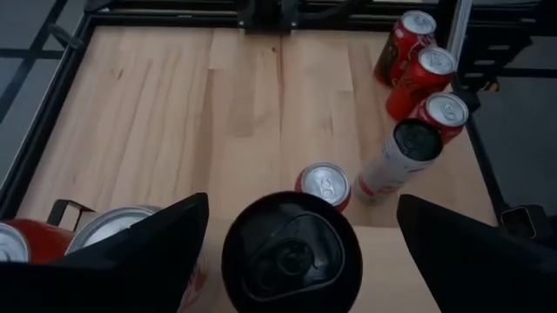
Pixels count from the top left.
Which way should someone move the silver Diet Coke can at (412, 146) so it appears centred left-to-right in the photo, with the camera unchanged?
Left
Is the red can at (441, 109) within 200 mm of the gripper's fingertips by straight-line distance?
No
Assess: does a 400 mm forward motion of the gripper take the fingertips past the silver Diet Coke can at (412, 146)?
Yes
